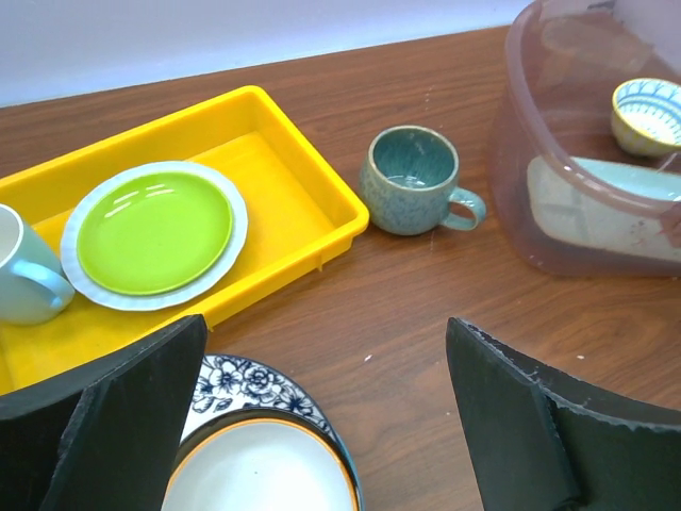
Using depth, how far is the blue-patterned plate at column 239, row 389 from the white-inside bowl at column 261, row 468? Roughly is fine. 0.08 m
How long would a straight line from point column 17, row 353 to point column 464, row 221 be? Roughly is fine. 0.46 m
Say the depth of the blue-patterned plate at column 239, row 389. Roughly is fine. 0.34 m
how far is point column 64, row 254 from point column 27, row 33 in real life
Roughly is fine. 0.33 m
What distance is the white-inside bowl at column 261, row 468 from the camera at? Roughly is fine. 0.26 m
